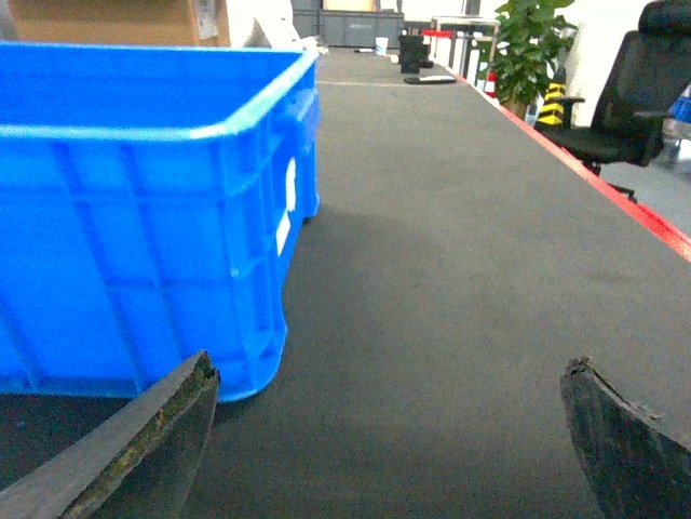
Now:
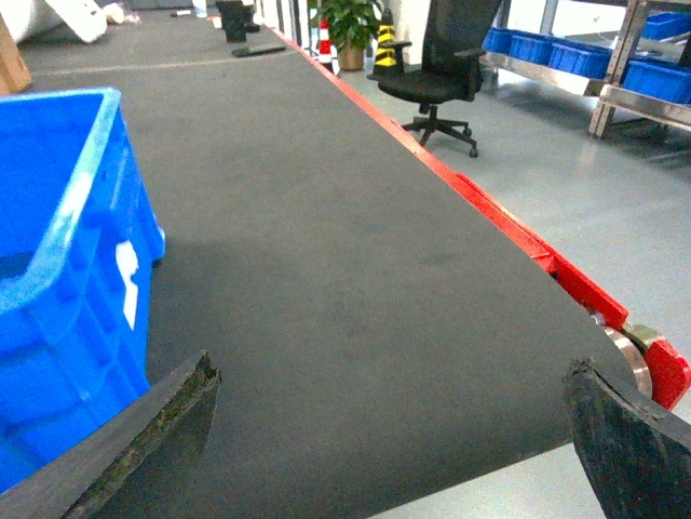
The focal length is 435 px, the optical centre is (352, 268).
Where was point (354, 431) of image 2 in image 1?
[486, 420]
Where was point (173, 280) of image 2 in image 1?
[318, 237]
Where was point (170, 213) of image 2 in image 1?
[325, 187]
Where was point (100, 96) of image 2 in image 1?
[300, 53]
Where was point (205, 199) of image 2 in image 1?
[360, 182]
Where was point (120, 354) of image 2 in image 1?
[269, 256]
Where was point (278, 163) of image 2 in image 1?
[435, 166]
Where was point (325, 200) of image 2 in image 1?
[481, 203]
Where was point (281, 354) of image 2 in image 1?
[414, 323]
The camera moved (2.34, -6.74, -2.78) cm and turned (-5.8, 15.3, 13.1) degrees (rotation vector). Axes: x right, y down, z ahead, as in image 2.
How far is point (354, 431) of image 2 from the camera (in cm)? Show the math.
Match in image 1: (486, 420)
Lens distortion: small
Without the rotation = (486, 420) rotated by (5.8, -15.3, -13.1) degrees = (388, 347)
Parallax in y = 347 - 431 = -84 px
Pixels from centre = 347 - 268 = 79 px
Depth = (focal length * move down - pixels from centre * move ahead) / parallax = (435 * (-6.74) - 79 * (-2.78)) / (-84) = (-2931.9 - (-219.62)) / (-84) = -2712.28 / (-84) = 32.3 cm
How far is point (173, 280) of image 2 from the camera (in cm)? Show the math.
Match in image 1: (318, 237)
Lens distortion: small
Without the rotation = (318, 237) rotated by (5.8, -15.3, -13.1) degrees = (183, 212)
Parallax in y = 212 - 280 = -68 px
Pixels from centre = 212 - 268 = -56 px
Depth = (focal length * move down - pixels from centre * move ahead) / parallax = (435 * (-6.74) - (-56) * (-2.78)) / (-68) = (-2931.9 - 155.68) / (-68) = -3087.58 / (-68) = 45.4 cm
